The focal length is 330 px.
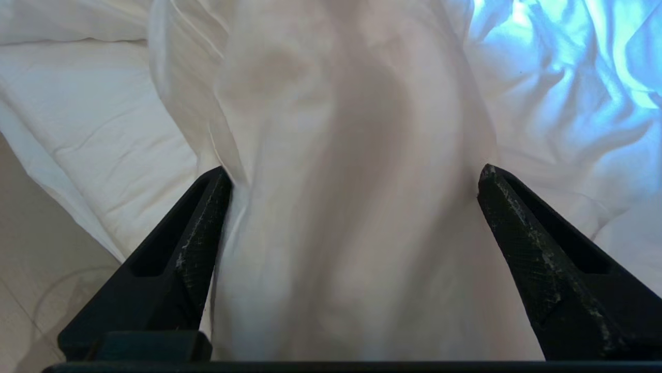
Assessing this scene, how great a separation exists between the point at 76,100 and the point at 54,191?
0.972 ft

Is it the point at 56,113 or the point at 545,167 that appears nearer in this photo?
the point at 545,167

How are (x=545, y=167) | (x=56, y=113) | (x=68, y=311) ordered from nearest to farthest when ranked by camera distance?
1. (x=545, y=167)
2. (x=56, y=113)
3. (x=68, y=311)

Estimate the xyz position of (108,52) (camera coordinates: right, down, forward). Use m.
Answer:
(-0.270, -0.164, 0.402)

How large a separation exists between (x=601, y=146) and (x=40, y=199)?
3.925ft

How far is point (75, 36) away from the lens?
1.265 ft

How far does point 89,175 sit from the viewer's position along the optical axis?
1.179ft

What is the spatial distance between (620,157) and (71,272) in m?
1.091

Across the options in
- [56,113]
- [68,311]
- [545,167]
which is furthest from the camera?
[68,311]

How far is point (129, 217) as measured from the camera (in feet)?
1.131

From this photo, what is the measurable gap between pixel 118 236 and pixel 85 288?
2.068 feet

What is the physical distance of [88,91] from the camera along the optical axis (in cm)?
38.3

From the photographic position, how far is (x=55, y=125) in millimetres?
377

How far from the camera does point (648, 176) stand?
360 mm

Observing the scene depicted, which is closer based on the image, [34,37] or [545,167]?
[545,167]

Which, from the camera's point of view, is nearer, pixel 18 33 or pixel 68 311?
pixel 18 33

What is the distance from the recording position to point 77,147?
0.367 metres

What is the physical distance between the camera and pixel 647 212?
34.6 centimetres

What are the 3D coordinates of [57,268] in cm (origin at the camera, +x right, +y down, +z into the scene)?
(-68.3, 20.1, 82.5)

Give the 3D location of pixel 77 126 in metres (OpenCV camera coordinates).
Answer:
(-0.285, -0.069, 0.372)

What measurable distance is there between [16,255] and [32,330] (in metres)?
0.197

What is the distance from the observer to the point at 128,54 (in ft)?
1.327

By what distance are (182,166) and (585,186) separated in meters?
0.413
